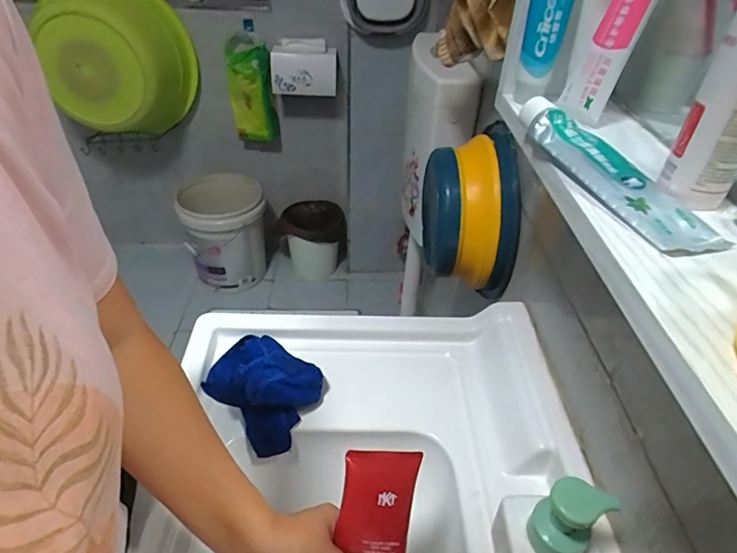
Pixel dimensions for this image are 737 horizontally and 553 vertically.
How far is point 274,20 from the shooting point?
4.810 feet

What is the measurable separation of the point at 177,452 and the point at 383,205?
142.0 cm

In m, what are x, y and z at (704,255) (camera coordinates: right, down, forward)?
(0.178, -0.011, 0.249)

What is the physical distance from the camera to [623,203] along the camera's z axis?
27.6 cm

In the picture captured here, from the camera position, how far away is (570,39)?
14.19 inches

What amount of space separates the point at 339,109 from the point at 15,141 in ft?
5.033

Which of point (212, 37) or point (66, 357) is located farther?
point (212, 37)

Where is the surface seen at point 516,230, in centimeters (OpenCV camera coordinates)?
(21.6, -6.7, 68.8)

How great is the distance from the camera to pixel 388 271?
1946 mm

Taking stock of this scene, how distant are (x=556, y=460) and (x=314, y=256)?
5.044ft

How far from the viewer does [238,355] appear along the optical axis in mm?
615

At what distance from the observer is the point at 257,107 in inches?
63.86

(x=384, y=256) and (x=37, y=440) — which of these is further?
(x=384, y=256)

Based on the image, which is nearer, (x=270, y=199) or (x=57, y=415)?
(x=57, y=415)

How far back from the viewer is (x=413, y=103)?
104.2 centimetres

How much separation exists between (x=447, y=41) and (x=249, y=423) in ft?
2.059

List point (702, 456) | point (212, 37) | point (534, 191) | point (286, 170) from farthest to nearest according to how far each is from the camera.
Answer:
point (286, 170) → point (212, 37) → point (534, 191) → point (702, 456)

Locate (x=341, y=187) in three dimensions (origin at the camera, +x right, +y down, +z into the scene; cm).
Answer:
(-10.5, -34.4, 181.6)

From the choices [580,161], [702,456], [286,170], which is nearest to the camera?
[580,161]

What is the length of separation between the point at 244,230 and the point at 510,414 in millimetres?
1367

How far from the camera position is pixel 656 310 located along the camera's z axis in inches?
8.44

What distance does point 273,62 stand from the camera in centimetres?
149.8

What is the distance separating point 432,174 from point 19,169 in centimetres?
64.1
